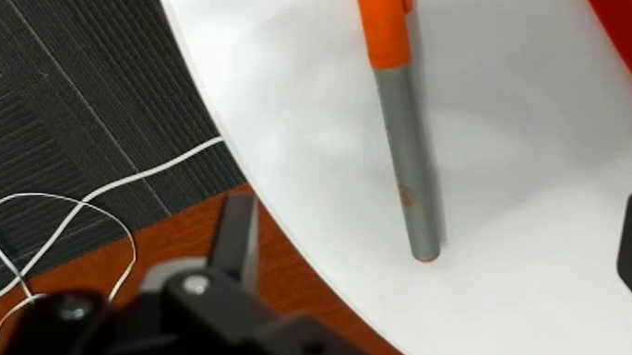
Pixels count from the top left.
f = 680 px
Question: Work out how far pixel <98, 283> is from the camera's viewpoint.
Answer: Approx. 118.0 cm.

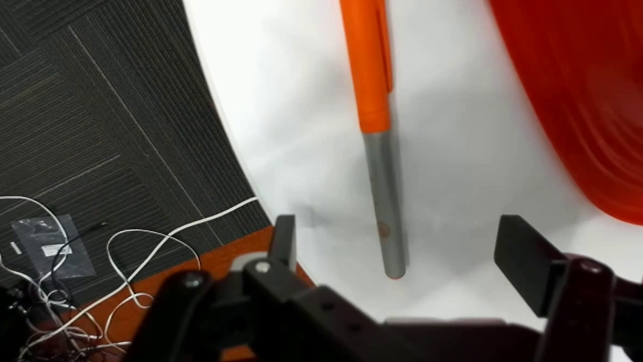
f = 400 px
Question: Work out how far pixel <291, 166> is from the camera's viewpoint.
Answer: Approx. 19.4 cm.

